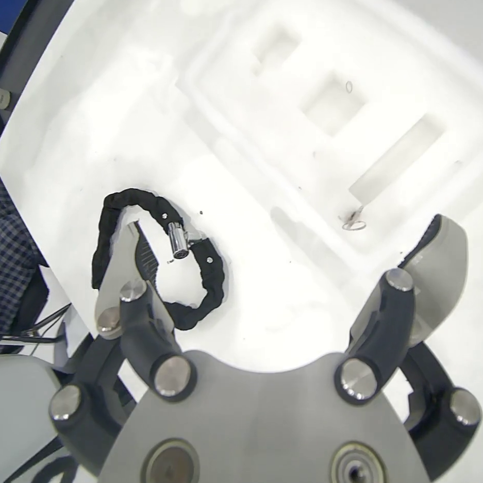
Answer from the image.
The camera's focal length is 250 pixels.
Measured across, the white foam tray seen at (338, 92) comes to 208 mm.
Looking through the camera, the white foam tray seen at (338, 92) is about 242 mm away.
